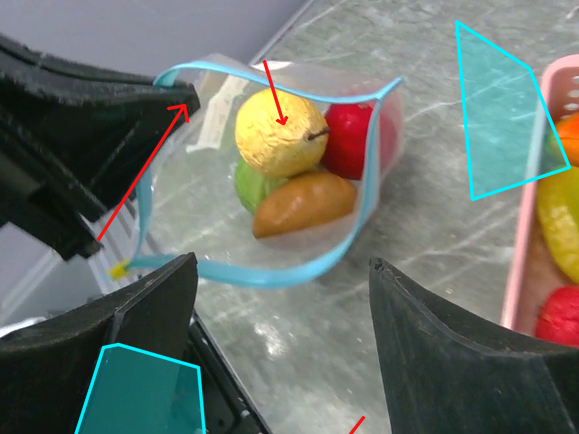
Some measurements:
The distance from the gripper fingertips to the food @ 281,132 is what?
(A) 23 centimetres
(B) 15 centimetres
(B)

